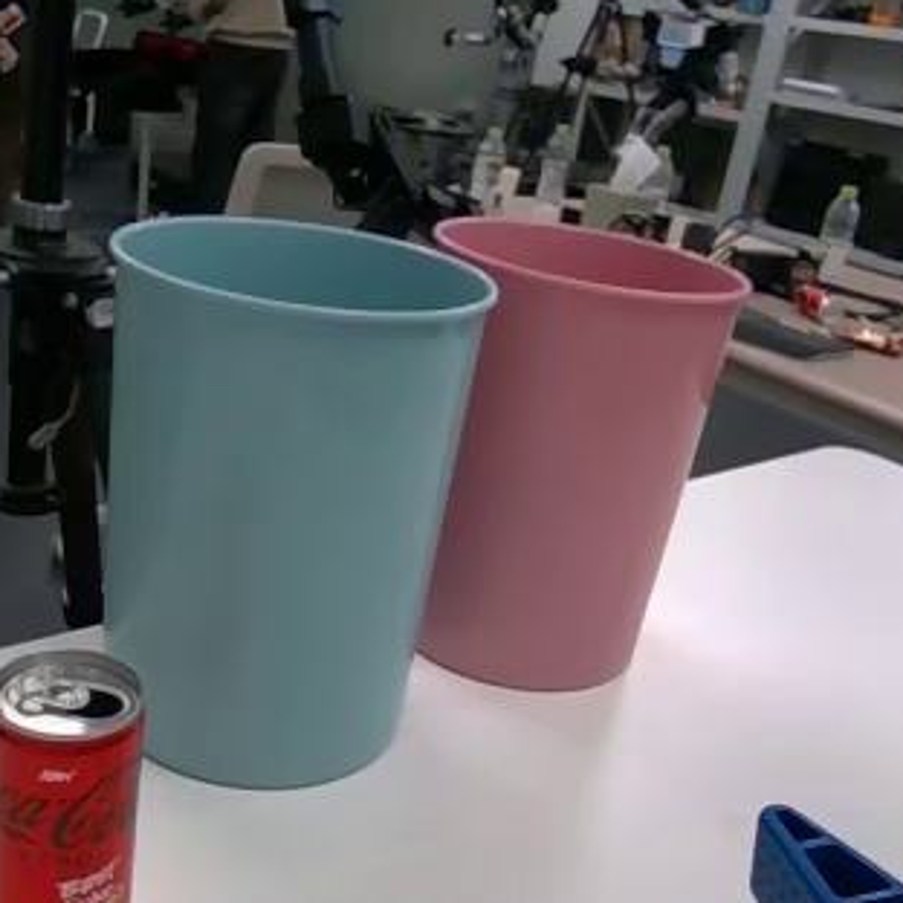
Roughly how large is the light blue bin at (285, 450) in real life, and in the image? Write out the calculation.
Real span ~ 26.5 cm
Opposite edges: (295, 786), (306, 228)
Apparent span = sqrt((306 - 295)**2 + (786 - 228)**2) = 558 px
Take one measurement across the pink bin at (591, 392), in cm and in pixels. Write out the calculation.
Real span ~ 26.3 cm
Opposite edges: (554, 689), (595, 233)
Apparent span = sqrt((595 - 554)**2 + (689 - 233)**2) = 458 px
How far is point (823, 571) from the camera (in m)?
0.82
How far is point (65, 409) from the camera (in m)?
0.91
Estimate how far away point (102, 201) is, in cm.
594.8
